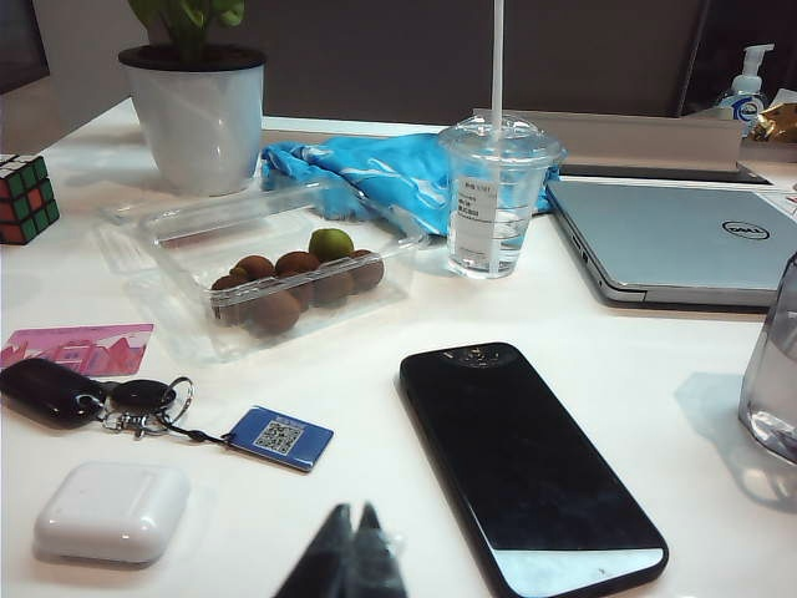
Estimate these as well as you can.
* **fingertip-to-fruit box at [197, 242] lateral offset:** Left: 175 mm.
